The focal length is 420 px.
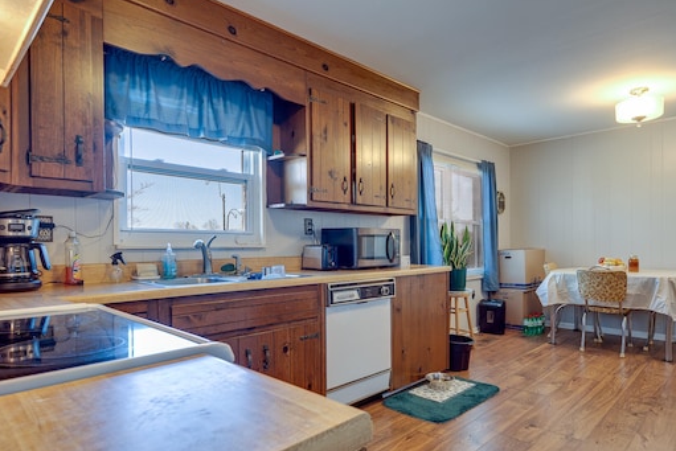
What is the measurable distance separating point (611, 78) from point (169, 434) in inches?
163

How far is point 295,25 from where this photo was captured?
273 centimetres

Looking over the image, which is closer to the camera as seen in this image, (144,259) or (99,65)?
(99,65)

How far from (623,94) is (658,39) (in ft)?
3.70

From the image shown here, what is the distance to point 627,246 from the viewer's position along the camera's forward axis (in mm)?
4817

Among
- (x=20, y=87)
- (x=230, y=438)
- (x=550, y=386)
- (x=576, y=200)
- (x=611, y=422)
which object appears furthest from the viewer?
(x=576, y=200)

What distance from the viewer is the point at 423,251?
4.20m

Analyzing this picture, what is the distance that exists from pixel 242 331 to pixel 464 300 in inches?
118

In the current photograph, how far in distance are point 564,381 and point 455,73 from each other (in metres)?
2.64

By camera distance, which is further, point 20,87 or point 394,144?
point 394,144

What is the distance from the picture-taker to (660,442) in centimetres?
217

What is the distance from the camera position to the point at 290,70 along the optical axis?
9.33 feet

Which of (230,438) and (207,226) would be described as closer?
(230,438)

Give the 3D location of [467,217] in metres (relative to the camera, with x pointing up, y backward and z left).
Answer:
(0.10, -5.27, -1.66)

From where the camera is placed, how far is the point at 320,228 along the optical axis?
135 inches

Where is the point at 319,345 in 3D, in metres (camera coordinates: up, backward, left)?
(-0.73, -2.50, 0.11)

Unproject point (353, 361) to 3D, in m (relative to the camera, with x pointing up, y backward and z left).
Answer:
(-0.90, -2.70, -0.11)

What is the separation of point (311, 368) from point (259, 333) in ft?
1.43

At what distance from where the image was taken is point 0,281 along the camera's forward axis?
1.85 meters

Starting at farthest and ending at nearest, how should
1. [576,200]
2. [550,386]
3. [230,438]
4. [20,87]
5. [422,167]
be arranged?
[576,200] → [422,167] → [550,386] → [20,87] → [230,438]

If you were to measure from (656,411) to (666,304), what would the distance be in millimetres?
1504

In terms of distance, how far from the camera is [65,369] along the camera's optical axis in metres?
0.70

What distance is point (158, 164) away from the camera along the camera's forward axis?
2.65 meters
